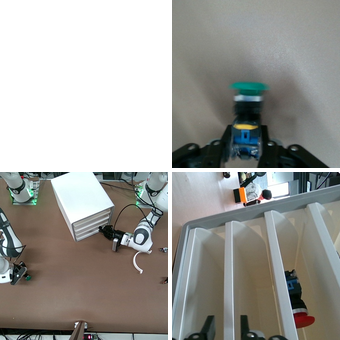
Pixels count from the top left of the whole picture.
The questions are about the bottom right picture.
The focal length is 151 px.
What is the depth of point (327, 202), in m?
0.23
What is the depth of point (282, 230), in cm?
27.3
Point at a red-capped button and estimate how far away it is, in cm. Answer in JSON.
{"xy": [298, 306], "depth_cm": 19.6}
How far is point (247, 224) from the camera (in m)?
0.27
